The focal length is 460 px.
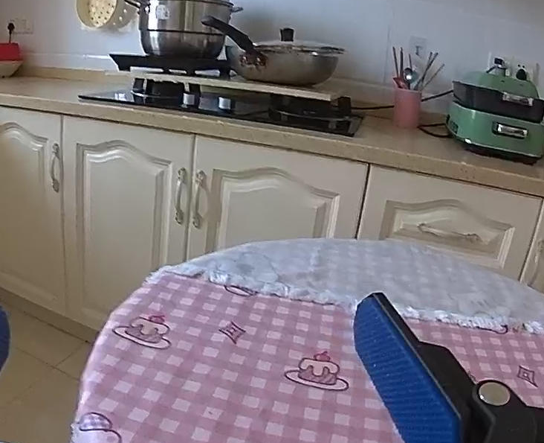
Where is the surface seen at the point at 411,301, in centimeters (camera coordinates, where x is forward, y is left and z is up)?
(51.9, -16.6, -9.5)

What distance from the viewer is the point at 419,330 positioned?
47.0 cm

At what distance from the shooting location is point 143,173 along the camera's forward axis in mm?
1131

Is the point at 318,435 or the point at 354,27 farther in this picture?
the point at 354,27

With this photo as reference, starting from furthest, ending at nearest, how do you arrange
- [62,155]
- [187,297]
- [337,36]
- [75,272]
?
[337,36] → [75,272] → [62,155] → [187,297]

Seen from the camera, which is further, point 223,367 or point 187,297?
point 187,297

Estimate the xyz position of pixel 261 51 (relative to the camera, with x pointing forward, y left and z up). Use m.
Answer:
(1.105, 0.016, 0.426)

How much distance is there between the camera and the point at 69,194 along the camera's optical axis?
1225mm

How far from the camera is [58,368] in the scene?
1264mm

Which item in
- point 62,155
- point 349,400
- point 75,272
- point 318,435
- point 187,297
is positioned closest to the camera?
point 318,435

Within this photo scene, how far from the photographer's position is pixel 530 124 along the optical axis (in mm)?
953

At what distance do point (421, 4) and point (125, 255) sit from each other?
120.1 centimetres

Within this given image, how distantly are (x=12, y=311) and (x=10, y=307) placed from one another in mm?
34

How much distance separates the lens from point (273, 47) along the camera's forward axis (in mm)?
1113

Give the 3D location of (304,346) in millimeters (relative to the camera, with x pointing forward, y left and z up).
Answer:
(423, -33, -117)

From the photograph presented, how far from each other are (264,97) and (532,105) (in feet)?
2.48

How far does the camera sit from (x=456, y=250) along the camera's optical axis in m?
0.97

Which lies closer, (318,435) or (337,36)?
(318,435)

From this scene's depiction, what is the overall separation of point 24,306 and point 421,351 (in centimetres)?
167.6

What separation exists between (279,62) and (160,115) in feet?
1.09

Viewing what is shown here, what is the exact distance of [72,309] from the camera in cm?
136.7

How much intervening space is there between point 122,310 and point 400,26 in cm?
130.3

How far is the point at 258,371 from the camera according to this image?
1.250ft
